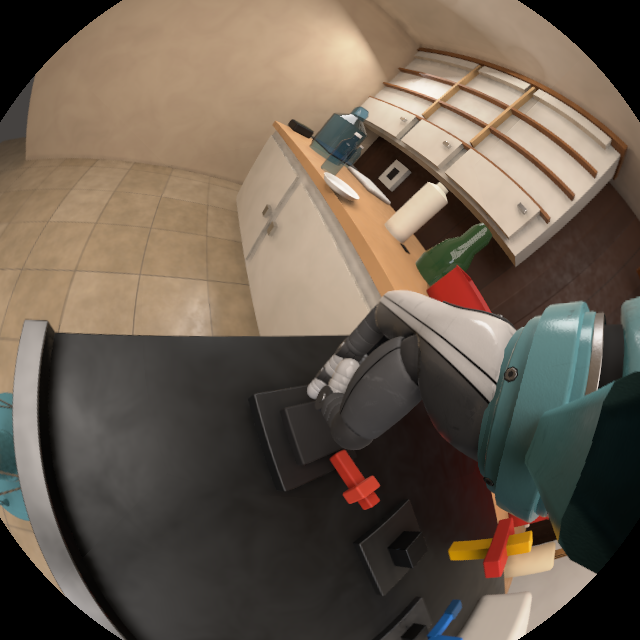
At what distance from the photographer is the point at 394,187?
6.341 ft

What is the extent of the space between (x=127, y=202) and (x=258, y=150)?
1.430 m

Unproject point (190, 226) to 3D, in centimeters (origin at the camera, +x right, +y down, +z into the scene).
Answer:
(-98.9, -71.4, 143.5)

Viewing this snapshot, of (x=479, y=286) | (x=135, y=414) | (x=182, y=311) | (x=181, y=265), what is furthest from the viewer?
(x=479, y=286)

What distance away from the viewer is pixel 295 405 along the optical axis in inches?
7.35

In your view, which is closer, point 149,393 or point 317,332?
point 149,393

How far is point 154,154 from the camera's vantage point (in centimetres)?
140.0

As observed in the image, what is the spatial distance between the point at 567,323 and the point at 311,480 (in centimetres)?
20.3

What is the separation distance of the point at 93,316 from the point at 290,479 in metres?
1.270

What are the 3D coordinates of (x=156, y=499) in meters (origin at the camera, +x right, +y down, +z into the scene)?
(-0.119, 0.131, 0.097)

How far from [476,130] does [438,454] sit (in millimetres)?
1897

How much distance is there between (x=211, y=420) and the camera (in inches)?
6.34

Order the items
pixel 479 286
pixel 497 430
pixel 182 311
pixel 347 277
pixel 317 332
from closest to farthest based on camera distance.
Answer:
pixel 497 430 → pixel 347 277 → pixel 317 332 → pixel 182 311 → pixel 479 286

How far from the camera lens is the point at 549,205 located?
0.670 m

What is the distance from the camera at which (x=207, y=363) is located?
0.186m

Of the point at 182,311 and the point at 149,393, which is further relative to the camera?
the point at 182,311

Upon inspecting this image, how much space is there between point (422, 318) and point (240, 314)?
4.472 feet

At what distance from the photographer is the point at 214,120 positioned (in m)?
1.394

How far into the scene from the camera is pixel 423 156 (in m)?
1.235

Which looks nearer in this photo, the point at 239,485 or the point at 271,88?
the point at 239,485

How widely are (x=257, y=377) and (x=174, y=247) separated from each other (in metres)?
1.501

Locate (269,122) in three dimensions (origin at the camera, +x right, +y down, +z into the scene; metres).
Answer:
(-0.505, -1.977, 1.621)

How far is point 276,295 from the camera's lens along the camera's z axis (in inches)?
43.65
